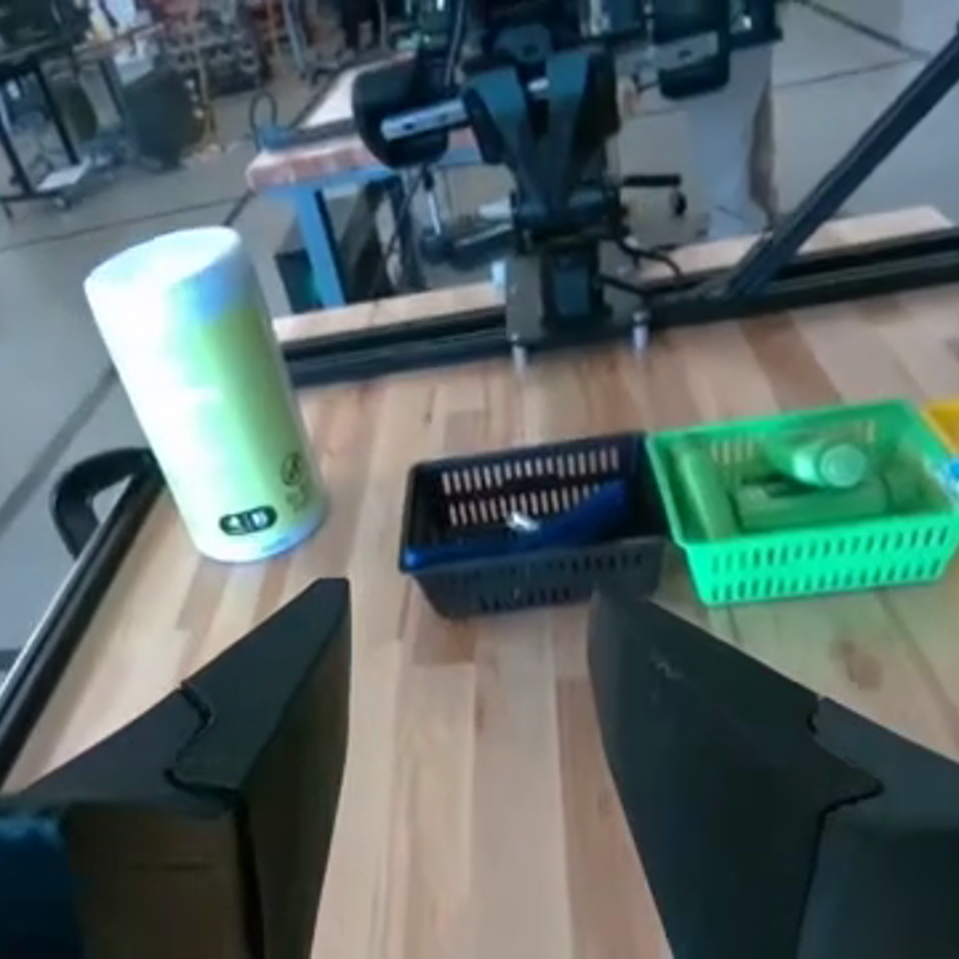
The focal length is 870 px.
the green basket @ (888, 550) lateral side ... Right.
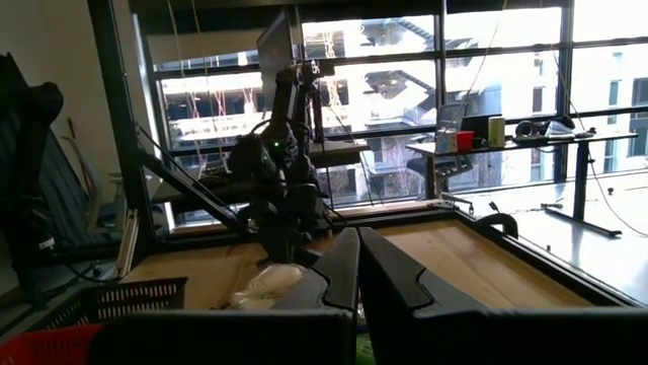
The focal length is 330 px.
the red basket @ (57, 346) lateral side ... Left.
